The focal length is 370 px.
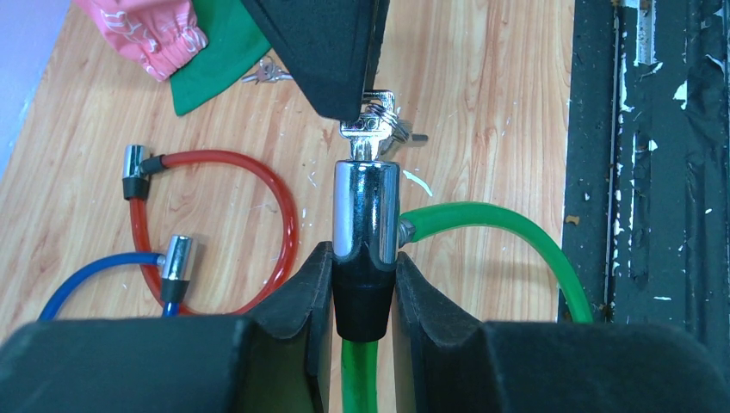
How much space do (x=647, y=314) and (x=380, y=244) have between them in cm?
21.7

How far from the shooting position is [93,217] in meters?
0.431

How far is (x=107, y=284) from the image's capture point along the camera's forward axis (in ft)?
1.301

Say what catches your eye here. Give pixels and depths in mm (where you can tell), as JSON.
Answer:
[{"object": "green cable", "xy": [482, 216]}, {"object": "key", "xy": [365, 129], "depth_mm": 121}]

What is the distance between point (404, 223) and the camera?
14.0 centimetres

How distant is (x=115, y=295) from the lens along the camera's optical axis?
15.28 inches

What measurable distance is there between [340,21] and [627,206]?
0.247 m

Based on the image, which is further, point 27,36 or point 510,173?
point 27,36

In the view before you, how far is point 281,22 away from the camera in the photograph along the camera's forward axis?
0.324 feet

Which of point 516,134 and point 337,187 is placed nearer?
point 337,187

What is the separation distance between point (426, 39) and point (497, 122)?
0.359 ft

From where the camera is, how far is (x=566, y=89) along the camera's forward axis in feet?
0.944

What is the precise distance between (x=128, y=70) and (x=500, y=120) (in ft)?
1.550

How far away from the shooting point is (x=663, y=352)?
3.4 centimetres

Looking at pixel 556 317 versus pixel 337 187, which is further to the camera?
pixel 556 317

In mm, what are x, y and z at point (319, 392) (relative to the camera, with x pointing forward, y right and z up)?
(94, -13, -46)

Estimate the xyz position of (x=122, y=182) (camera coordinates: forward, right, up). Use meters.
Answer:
(0.397, -0.268, 0.030)

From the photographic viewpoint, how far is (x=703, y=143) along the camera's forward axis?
0.247 metres
